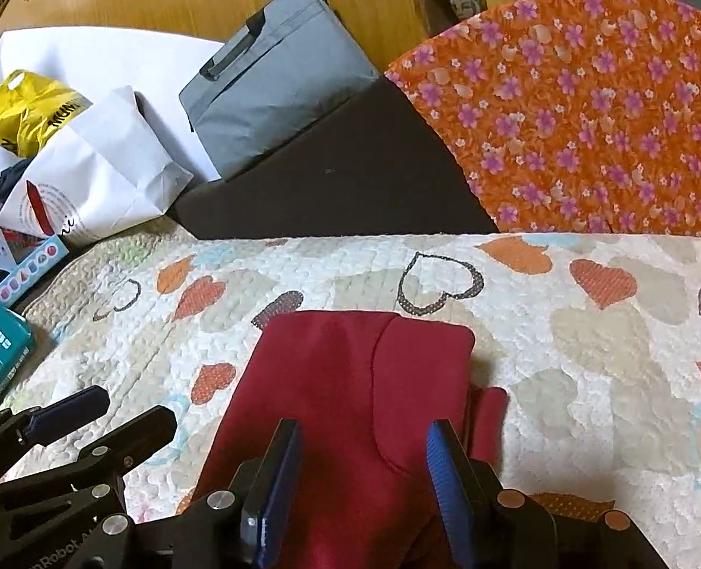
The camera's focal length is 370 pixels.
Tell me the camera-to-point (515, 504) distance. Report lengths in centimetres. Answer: 6.9 centimetres
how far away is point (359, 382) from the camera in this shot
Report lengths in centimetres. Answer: 25.1 centimetres
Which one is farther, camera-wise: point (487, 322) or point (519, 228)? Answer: point (519, 228)
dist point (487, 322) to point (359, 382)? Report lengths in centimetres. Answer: 17.0 centimetres
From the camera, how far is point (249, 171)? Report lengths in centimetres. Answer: 64.5 centimetres
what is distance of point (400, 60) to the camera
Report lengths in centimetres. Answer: 44.9 centimetres
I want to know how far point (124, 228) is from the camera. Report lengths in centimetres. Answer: 70.0 centimetres
